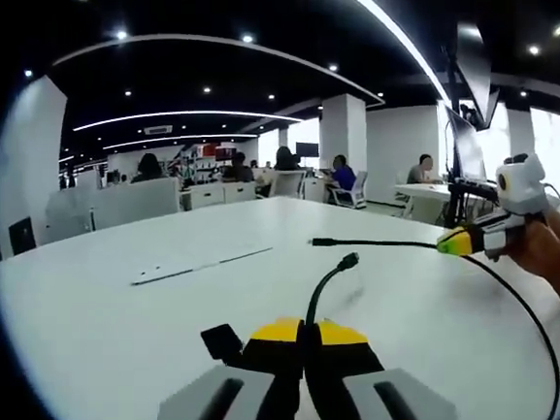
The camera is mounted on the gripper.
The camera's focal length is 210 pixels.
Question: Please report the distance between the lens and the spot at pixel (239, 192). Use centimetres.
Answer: About 244.0 centimetres

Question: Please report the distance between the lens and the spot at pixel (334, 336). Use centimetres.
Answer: About 8.0 centimetres

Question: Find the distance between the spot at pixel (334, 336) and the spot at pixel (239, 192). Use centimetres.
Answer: About 243.1 centimetres

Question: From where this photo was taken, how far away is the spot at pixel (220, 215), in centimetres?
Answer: About 76.5 centimetres

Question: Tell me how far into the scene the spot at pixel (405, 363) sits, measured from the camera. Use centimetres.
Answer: About 11.8 centimetres

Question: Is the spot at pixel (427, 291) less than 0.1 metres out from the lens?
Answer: No

